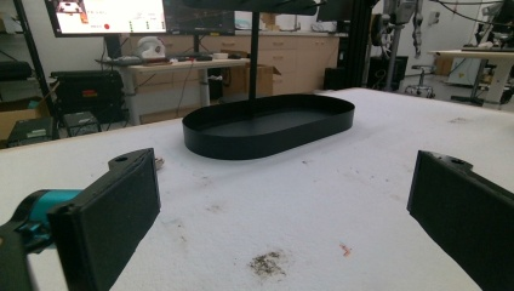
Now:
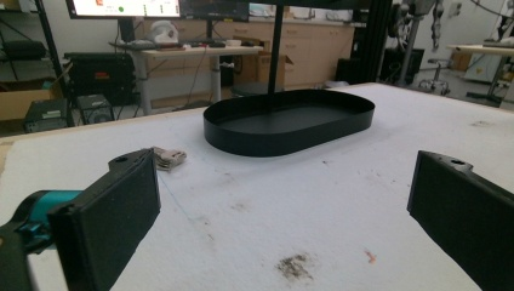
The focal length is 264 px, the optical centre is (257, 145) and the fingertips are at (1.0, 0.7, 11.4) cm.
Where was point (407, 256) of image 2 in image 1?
[383, 247]
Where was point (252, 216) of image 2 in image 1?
[227, 217]
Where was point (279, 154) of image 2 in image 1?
[259, 156]
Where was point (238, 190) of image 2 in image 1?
[214, 193]
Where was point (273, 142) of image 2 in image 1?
[252, 145]
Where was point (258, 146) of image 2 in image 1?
[238, 149]
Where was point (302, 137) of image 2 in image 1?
[282, 139]
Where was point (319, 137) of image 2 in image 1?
[299, 139]
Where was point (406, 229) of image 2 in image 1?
[383, 222]
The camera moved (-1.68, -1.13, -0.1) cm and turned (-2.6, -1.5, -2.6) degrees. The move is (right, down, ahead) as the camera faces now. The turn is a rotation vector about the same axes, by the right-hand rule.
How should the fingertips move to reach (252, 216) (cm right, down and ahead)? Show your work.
Same point in image 1: (227, 217)
Lens distortion: small
With the camera's turn undone = (227, 217) rotated by (2.6, 1.5, 2.6) degrees = (231, 203)
Shift in x = 231 - 252 = -21 px
Pixels from centre = 231 - 257 = -26 px
Depth = (focal length · move right - pixels from centre · move ahead) / shift = (264 · (-1.68) - (-26) · (-0.1)) / (-21) = (-443.52 - 2.6) / (-21) = -446.12 / (-21) = 21.2 cm
Right of the camera = (x - centre x) · depth / focal length = (252 - 257) · 21.2 / 264 = -0.4 cm
Down from the camera = (y - centre y) · depth / focal length = (216 - 145) · 21.2 / 264 = 5.7 cm
Offset = (right, down, depth) - fingertips = (-0.4, 5.7, 21.2) - (1.0, 0.7, 11.4) = (-1.4, 5.0, 9.8) cm
Would closing now pinch that exact spot? no
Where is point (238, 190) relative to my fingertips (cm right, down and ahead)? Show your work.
Same point in image 1: (214, 193)
Lens distortion: small
With the camera's turn undone = (214, 193) rotated by (2.6, 1.5, 2.6) degrees = (220, 179)
Shift in x = 220 - 238 = -18 px
Pixels from centre = 220 - 257 = -37 px
Depth = (focal length · move right - pixels from centre · move ahead) / shift = (264 · (-1.68) - (-37) · (-0.1)) / (-18) = (-443.52 - 3.7) / (-18) = -447.22 / (-18) = 24.8 cm
Right of the camera = (x - centre x) · depth / focal length = (238 - 257) · 24.8 / 264 = -1.8 cm
Down from the camera = (y - centre y) · depth / focal length = (190 - 145) · 24.8 / 264 = 4.2 cm
Offset = (right, down, depth) - fingertips = (-1.8, 4.2, 24.8) - (1.0, 0.7, 11.4) = (-2.8, 3.5, 13.4) cm
Would closing now pinch that exact spot? no
